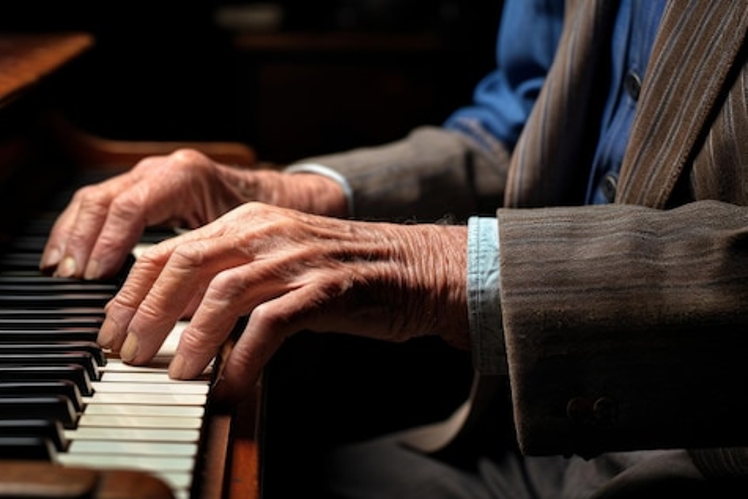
Checking the white piano key located at (131,462) against the shirt cuff located at (485,298), the one with less depth is the white piano key.
The white piano key located at (131,462) and the shirt cuff located at (485,298) sit about 19.5 cm from each other.
